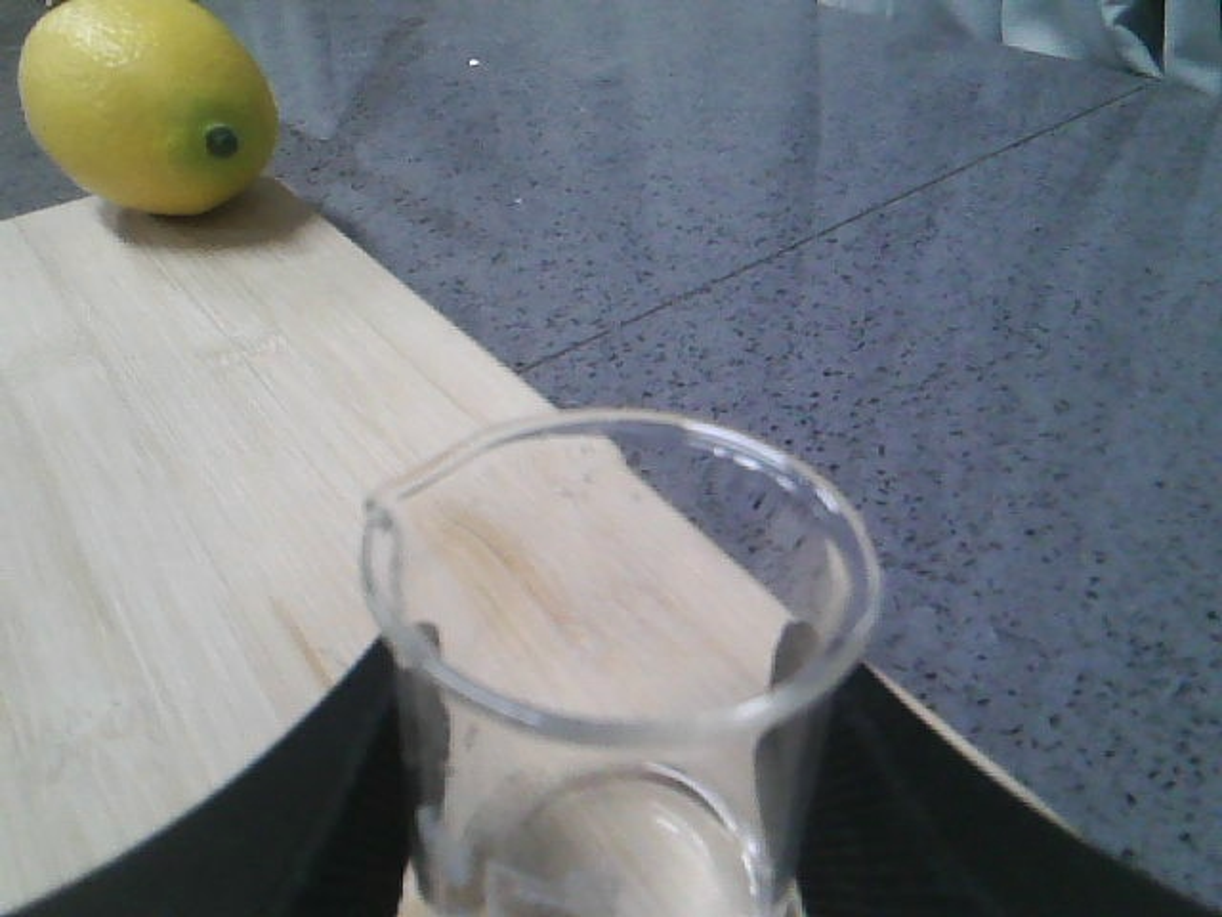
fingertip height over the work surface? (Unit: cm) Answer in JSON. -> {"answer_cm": 4.4}
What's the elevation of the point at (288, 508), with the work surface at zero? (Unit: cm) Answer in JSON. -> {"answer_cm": 1.7}
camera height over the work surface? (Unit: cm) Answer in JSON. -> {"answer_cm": 14.2}
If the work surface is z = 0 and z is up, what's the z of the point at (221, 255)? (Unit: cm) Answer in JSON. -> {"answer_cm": 1.8}
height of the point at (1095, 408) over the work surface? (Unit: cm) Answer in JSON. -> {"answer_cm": 0.0}
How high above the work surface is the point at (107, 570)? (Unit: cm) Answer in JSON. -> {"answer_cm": 1.7}
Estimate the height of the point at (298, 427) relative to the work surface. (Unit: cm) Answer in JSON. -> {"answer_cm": 1.7}
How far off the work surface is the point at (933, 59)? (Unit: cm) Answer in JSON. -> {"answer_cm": 0.0}
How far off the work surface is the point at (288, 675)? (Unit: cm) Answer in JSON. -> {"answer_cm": 1.7}
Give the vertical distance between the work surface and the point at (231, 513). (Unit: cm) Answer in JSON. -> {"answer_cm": 1.7}
